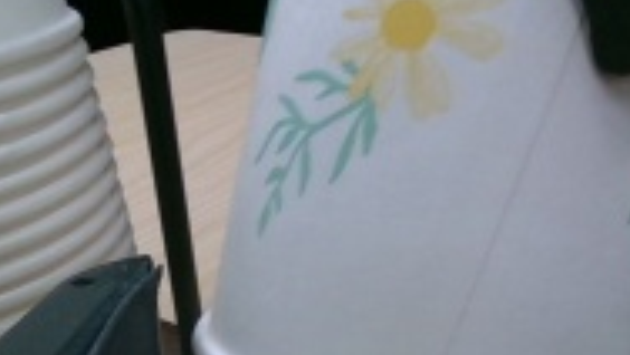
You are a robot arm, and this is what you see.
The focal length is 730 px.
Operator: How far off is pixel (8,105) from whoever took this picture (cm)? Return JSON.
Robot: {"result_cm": 12.9}
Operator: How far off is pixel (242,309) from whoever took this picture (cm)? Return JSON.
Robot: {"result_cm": 9.4}
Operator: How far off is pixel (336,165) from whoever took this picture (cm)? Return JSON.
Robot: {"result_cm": 8.5}
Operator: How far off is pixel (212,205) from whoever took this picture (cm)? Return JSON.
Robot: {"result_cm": 33.2}
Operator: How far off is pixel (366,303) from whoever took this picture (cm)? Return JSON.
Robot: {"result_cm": 8.4}
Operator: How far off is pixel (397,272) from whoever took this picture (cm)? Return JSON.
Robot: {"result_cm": 8.2}
